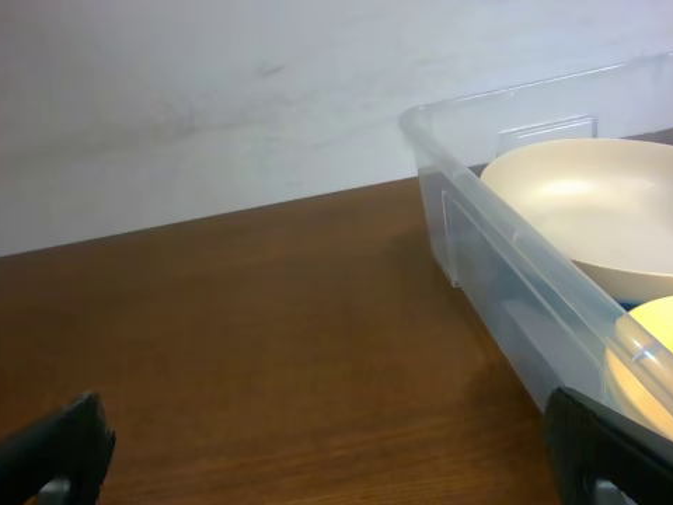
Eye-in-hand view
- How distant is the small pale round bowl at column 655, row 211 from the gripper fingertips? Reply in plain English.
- Measured at the fingertips, my distance to the small pale round bowl at column 655, row 211 is 39.9cm.
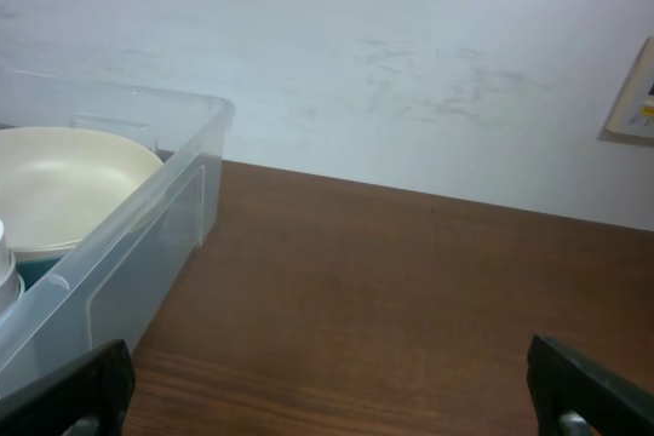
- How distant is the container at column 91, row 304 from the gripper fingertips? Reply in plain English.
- Measured at the fingertips, my distance to the container at column 91, row 304 is 15.2cm.
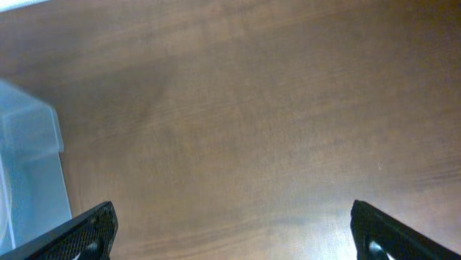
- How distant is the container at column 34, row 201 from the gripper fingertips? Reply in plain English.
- Measured at the fingertips, my distance to the container at column 34, row 201 is 34.0cm.
